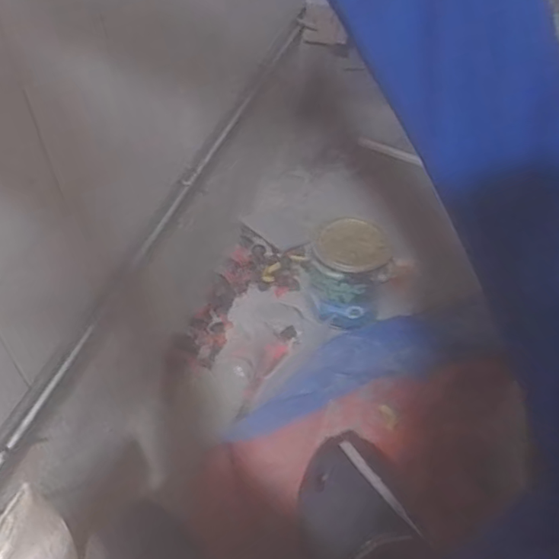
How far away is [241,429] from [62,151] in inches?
23.92

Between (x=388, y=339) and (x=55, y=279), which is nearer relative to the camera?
(x=55, y=279)

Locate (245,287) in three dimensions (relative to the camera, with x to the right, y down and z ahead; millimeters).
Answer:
(-76, 18, 1276)

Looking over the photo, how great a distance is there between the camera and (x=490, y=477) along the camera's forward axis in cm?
90.0

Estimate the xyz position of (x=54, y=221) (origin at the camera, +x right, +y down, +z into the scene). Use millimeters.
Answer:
(-250, -65, 629)

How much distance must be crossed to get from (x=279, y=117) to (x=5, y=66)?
0.995m

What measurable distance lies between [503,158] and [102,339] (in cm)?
67.8

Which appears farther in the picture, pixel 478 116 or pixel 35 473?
pixel 35 473

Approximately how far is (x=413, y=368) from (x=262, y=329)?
317mm

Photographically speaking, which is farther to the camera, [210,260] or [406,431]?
[210,260]

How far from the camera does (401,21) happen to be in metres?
0.238

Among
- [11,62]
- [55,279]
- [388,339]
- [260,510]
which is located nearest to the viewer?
[11,62]

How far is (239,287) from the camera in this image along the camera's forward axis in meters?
1.271

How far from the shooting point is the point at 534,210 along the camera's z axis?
25.8 centimetres

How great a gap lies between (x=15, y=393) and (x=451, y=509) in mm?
679

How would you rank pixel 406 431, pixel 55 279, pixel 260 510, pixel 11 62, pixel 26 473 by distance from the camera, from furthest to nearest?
pixel 406 431
pixel 260 510
pixel 26 473
pixel 55 279
pixel 11 62

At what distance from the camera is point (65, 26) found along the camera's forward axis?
1.916 feet

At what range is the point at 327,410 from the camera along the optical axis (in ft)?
3.409

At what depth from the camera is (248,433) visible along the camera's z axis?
102.5cm

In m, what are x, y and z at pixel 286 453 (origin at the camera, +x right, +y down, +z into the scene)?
(0.013, 0.312, 1.014)

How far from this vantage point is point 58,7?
0.568m

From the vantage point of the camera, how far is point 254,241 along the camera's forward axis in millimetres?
1368

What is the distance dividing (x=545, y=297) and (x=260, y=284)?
1029 millimetres
